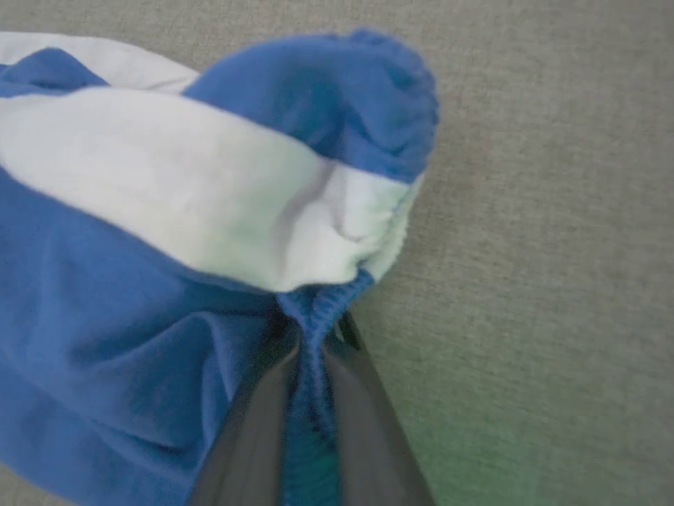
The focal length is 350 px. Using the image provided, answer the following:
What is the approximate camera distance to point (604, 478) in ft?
0.300

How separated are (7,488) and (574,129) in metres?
0.231

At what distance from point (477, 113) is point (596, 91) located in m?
0.038

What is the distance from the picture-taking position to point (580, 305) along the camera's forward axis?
0.098 metres

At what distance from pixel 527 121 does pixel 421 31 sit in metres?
0.049

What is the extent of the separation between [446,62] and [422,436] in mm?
117

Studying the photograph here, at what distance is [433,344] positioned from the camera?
0.329 feet

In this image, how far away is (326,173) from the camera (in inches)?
3.09

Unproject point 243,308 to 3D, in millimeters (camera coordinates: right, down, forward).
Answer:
(-24, 15, 88)

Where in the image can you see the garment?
(74,281)

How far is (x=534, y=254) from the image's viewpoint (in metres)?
0.102

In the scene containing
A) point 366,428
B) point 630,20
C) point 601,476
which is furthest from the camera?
point 630,20

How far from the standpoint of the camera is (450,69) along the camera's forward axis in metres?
0.117

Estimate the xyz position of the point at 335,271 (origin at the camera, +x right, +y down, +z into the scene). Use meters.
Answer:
(-0.001, 0.004, 0.078)

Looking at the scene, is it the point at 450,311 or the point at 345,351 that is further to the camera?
the point at 450,311

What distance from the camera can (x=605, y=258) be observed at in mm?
100

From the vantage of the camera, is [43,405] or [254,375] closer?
[254,375]

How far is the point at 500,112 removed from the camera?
0.112 meters
